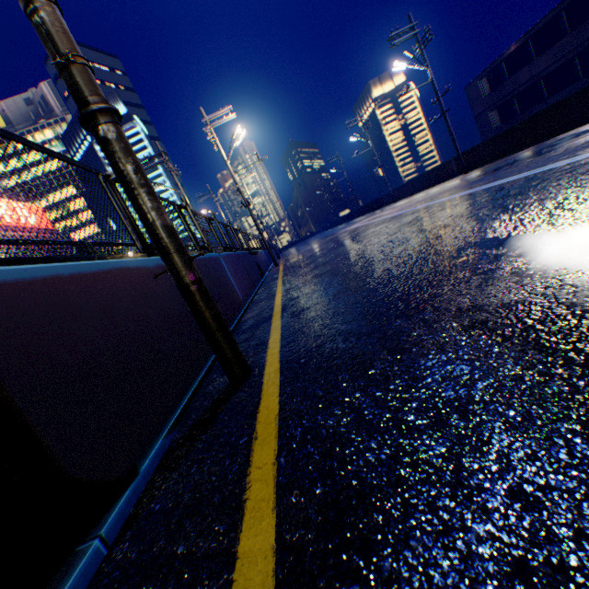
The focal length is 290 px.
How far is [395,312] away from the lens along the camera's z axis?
229 centimetres

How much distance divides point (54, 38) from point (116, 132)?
2.21 feet

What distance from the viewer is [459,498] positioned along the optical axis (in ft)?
2.65

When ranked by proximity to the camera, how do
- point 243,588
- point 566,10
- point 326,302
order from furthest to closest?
1. point 566,10
2. point 326,302
3. point 243,588

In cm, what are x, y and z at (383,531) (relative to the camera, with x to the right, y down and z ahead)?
(25, 66, 82)

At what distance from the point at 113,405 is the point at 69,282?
2.76 feet

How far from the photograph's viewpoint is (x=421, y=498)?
855mm

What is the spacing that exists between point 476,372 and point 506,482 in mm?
528

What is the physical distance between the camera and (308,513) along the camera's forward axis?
3.21ft

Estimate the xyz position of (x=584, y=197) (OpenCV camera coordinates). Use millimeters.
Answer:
(2804, -938, 2844)

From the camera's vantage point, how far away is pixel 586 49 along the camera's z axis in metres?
19.0

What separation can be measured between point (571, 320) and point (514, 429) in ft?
2.27

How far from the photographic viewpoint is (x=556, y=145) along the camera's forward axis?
29.8 feet

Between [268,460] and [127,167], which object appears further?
[127,167]

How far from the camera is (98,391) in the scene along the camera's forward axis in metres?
1.74

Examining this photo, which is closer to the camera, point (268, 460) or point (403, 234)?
point (268, 460)

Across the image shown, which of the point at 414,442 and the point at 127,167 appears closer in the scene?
the point at 414,442

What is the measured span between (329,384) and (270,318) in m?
2.59

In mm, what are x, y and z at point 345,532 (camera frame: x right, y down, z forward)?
(150, 697, 862)

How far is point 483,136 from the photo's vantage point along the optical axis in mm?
29734

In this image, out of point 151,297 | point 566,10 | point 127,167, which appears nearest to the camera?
point 127,167

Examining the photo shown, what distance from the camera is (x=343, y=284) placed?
13.5ft

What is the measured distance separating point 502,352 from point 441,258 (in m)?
2.06
